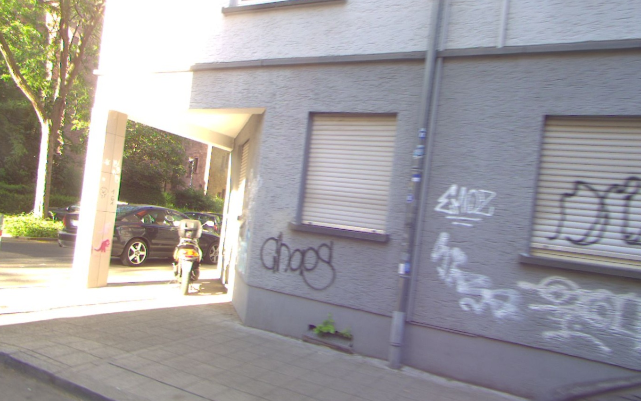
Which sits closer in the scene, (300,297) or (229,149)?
(300,297)

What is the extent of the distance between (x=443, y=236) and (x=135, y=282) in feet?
19.8

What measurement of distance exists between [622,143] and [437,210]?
1.83m

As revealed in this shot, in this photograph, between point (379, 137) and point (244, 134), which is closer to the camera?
point (379, 137)

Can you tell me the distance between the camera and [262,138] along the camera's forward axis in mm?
6271

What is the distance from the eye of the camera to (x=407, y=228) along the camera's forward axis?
4.97 meters

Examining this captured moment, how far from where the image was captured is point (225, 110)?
6.69 meters

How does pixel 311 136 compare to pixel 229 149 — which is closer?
pixel 311 136

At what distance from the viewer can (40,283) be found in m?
7.77

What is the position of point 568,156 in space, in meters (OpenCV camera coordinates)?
(2.45, -0.42, 4.54)

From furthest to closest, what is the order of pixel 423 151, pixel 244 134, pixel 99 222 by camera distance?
pixel 244 134
pixel 99 222
pixel 423 151

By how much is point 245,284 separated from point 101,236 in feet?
9.61

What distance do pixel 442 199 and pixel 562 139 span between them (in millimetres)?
1294

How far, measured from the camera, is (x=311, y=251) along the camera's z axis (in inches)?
224

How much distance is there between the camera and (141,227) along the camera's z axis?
36.0ft

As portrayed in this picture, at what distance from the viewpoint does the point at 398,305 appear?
5043 millimetres

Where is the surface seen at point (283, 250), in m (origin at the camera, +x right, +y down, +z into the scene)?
(-0.47, 0.61, 5.85)

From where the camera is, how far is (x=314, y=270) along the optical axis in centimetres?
563

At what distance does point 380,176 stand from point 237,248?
3.12 m

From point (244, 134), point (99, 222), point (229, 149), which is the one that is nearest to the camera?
point (99, 222)

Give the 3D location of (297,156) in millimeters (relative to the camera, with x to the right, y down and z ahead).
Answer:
(-286, -529, 5915)

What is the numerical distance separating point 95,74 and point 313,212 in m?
4.66

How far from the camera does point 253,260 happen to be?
6.07 meters
